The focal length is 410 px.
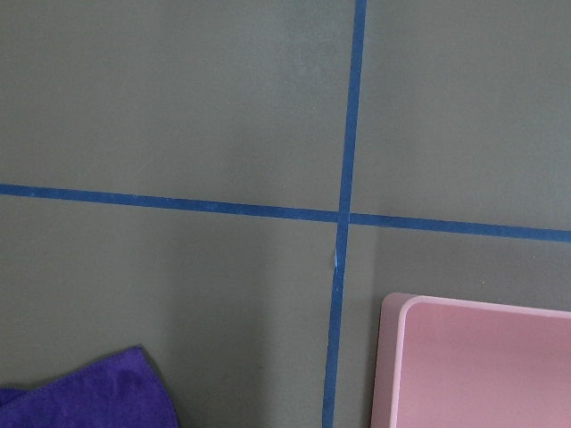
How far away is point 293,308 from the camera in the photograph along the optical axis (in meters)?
0.37

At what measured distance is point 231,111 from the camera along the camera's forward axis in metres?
0.39

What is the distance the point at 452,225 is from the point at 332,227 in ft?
0.35

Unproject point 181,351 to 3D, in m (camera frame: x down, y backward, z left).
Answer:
(0.126, -0.373, 0.095)

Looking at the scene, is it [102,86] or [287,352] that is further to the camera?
[102,86]

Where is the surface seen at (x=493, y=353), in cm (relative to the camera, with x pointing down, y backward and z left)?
(12.2, -35.6, -17.9)

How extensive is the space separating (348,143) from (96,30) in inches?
10.43

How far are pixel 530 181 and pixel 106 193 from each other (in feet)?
1.27

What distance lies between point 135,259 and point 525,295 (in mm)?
351

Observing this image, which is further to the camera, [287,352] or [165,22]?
[165,22]

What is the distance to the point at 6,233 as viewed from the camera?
1.266 feet

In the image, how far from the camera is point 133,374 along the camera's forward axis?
1.206ft

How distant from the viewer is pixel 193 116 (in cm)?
38.7

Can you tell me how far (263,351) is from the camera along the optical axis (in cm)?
37.0

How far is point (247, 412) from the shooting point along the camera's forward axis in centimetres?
36.6

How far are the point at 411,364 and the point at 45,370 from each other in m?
0.33

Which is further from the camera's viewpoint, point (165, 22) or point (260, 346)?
point (165, 22)

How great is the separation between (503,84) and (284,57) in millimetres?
204

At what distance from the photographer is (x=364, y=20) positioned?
1.272ft

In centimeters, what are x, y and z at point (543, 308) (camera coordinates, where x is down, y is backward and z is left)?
(8.4, -36.1, -22.6)

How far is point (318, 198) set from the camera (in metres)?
0.38
